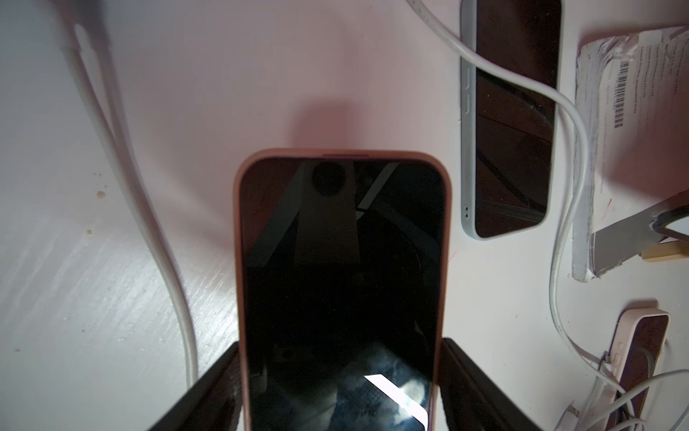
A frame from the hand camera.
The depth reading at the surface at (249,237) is 3 in.
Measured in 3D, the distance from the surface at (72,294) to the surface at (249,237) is 4 in.
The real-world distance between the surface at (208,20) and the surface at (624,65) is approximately 11 in.
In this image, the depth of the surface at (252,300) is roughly 3 in.
